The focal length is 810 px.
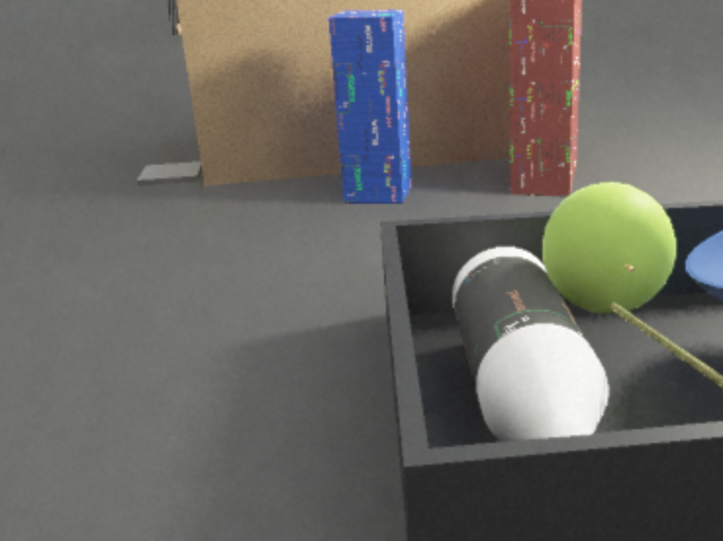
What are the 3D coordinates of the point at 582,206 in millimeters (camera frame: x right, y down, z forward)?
(133, -38, 477)

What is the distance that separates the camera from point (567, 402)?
39.2cm

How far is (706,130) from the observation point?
1113mm

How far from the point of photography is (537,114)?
845 millimetres

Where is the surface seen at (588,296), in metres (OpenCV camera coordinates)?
(0.137, 0.016, 0.481)

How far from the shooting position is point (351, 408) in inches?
19.95

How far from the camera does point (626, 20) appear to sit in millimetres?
2508

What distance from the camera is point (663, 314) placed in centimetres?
58.3

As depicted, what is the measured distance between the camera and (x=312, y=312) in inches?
25.26

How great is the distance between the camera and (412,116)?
0.997 m

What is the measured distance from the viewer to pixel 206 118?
0.966m

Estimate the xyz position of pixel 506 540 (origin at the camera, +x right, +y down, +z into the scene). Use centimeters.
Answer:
(6.1, 11.3, 33.7)
